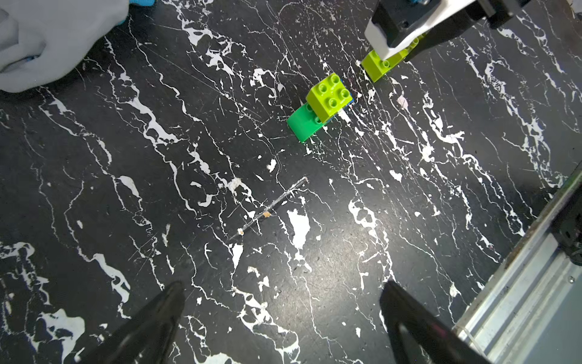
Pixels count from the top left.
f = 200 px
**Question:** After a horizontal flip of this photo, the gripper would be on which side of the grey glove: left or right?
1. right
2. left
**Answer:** 2.

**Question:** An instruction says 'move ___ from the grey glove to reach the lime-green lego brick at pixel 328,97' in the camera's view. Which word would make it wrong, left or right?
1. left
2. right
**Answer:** 1.

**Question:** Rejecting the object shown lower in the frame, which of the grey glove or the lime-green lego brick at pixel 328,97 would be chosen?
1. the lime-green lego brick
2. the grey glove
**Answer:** 2.

